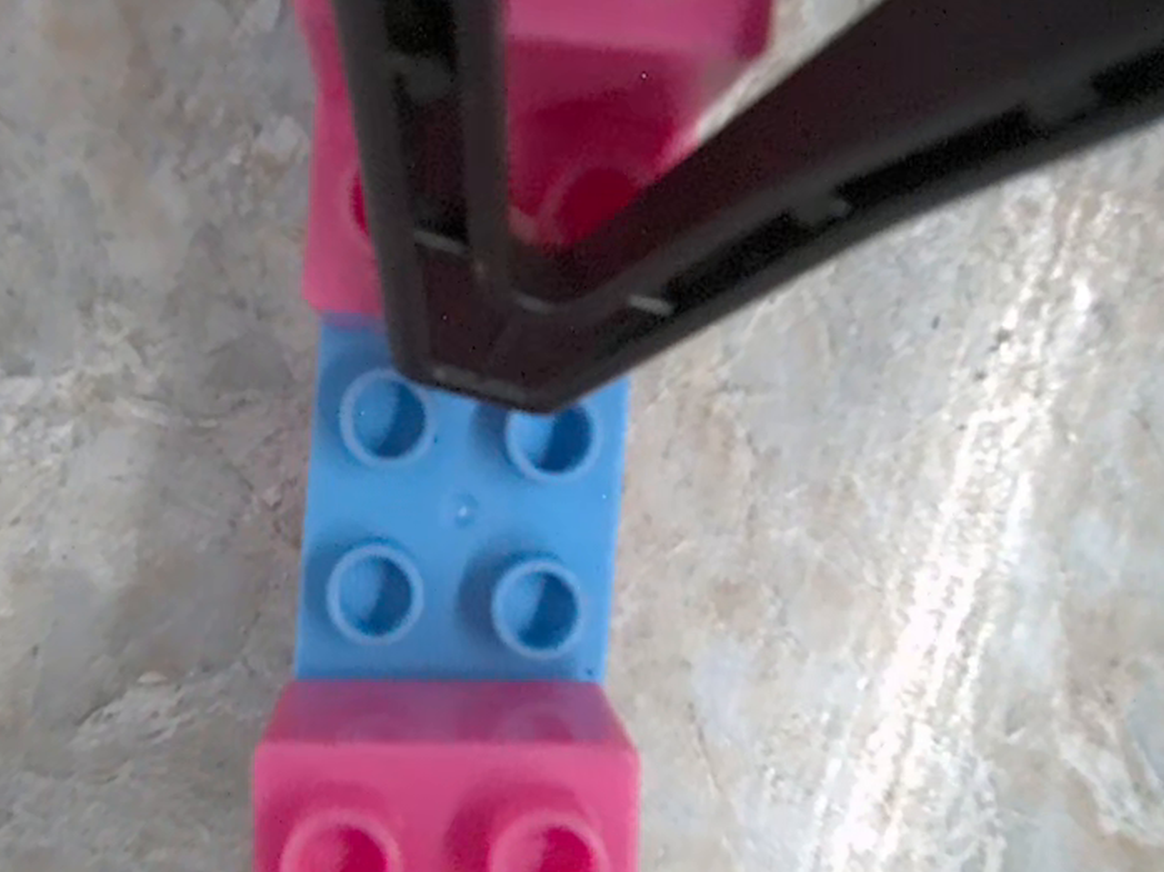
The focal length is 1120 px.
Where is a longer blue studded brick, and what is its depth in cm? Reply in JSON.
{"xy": [462, 505], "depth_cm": 10.8}
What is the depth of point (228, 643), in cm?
14.9
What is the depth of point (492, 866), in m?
0.087
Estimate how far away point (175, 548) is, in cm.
14.9
